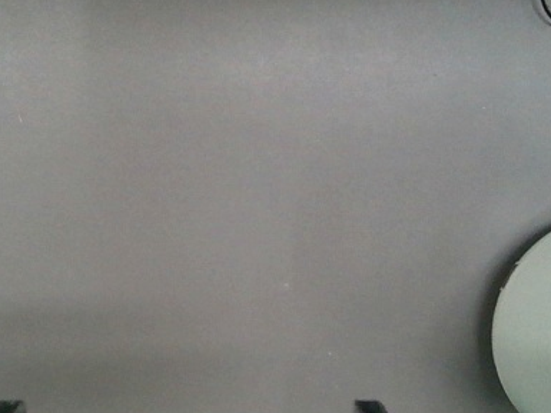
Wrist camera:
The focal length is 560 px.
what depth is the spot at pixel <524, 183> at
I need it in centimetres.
58.6
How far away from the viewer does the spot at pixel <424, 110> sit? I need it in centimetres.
56.5
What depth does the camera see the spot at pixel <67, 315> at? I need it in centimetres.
53.9
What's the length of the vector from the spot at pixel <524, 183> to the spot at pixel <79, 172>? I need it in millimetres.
445
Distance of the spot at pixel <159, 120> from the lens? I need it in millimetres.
532
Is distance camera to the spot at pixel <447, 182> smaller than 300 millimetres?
no
